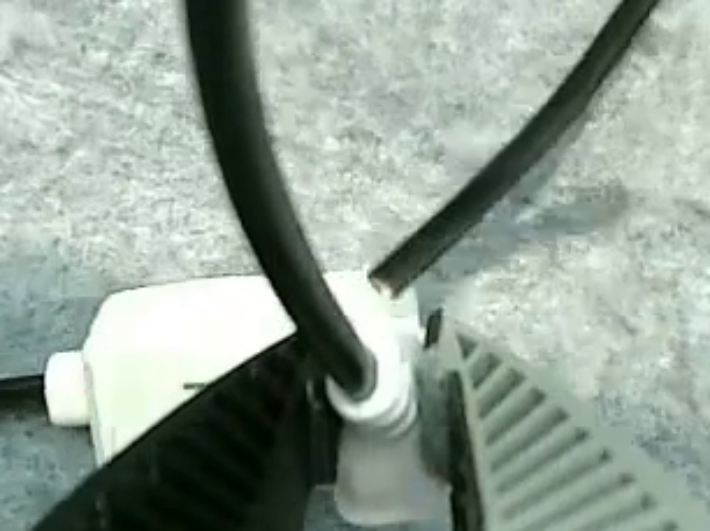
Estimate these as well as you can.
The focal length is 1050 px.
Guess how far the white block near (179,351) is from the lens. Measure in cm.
14.7cm
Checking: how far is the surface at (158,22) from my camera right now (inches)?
6.2in
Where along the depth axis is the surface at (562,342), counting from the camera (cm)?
17.9cm
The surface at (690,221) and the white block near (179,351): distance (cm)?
8.7cm
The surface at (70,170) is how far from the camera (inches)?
6.5in
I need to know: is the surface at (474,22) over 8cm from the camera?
Yes
